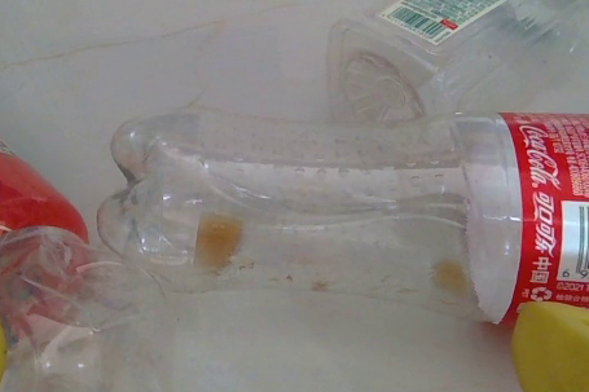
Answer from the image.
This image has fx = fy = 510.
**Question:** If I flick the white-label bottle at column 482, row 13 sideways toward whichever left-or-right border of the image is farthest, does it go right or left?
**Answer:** Left.

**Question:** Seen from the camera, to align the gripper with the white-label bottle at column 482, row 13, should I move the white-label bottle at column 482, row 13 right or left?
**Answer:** Left.

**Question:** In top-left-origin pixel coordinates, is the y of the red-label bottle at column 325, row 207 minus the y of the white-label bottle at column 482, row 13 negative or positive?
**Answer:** Positive.

